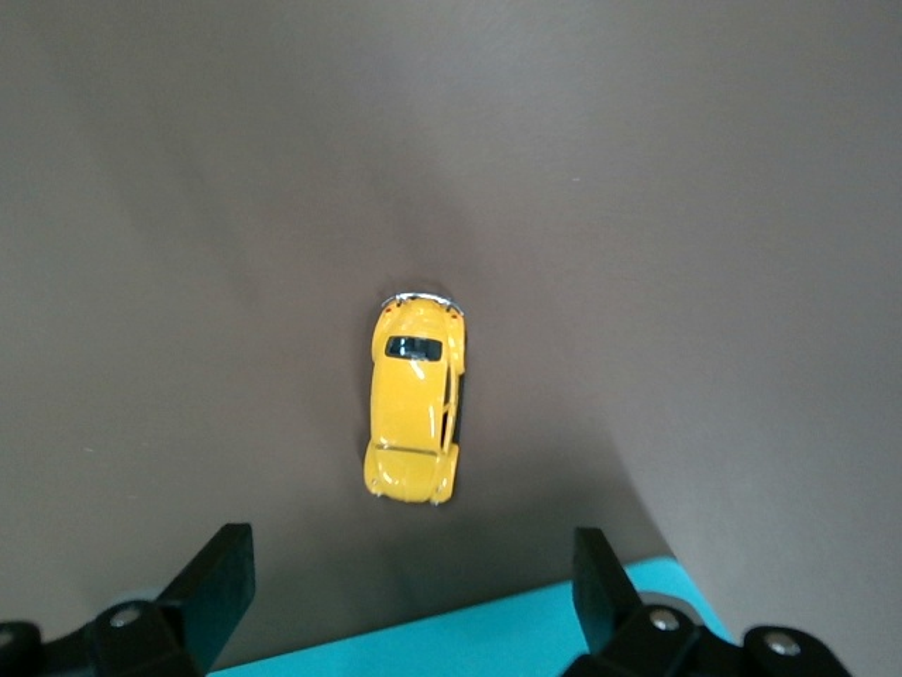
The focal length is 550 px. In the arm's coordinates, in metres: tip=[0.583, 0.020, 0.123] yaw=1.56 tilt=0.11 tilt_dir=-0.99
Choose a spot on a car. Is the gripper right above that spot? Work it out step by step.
Car: pixel (412, 401)
Spot straight below the gripper: (450, 426)
Gap right in the picture ≈ -0.017 m
Gap up in the picture ≈ 0.015 m
Picture right, in the arm's axes = (cos(yaw), sin(yaw)) = (cos(1.56), sin(1.56)) = (0.011, 1.000)
Picture up, in the arm's axes = (-sin(yaw), cos(yaw)) = (-1.000, 0.011)
Move = gap right × picture right + gap up × picture up = -0.017 × (0.011, 1.000) + 0.015 × (-1.000, 0.011) = (-0.015, -0.017) m
Target = tip + move = (0.583, 0.020) + (-0.015, -0.017) = (0.568, 0.003) m
Distance to move = √((-0.015)² + (-0.017)²) = 0.023 m
Lined up (within 0.02 m)? 0.023 ≥ 0.02, so no
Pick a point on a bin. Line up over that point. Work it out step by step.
Bin: pixel (481, 636)
Spot straight below the gripper: (450, 426)
Gap right in the picture ≈ 0.014 m
Gap up in the picture ≈ -0.118 m
Picture right, in the arm's axes = (cos(yaw), sin(yaw)) = (cos(1.56), sin(1.56)) = (0.011, 1.000)
Picture up, in the arm's axes = (-sin(yaw), cos(yaw)) = (-1.000, 0.011)
Move = gap right × picture right + gap up × picture up = 0.014 × (0.011, 1.000) + (-0.118) × (-1.000, 0.011) = (0.118, 0.013) m
Target = tip + move = (0.583, 0.020) + (0.118, 0.013) = (0.701, 0.033) m
Distance to move = √(0.118² + 0.013²) = 0.119 m
Lined up before moving (within 0.02 m)? 0.119 ≥ 0.02, so no
